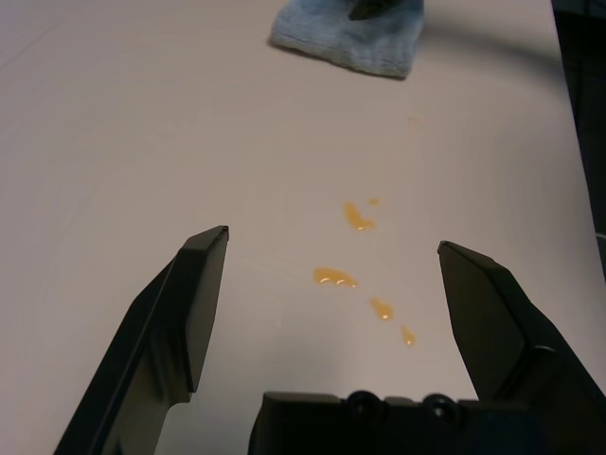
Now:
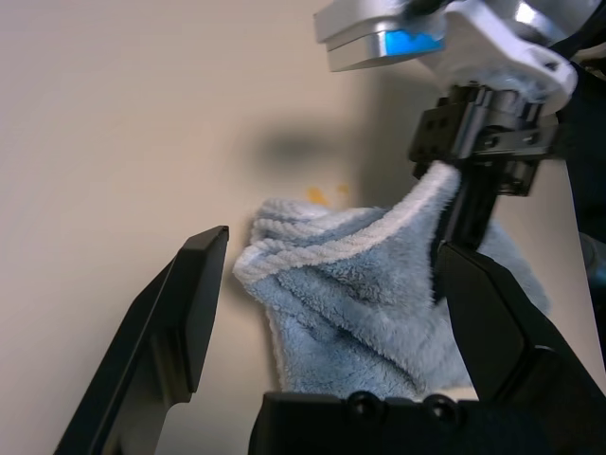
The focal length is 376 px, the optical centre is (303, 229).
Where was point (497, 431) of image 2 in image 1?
on the gripper
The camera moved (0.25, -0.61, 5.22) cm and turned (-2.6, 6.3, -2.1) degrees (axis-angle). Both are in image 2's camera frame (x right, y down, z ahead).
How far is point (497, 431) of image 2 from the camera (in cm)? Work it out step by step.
Same point in image 1: it moves with the camera, so can't triangulate
Depth ≈ 5.6 cm
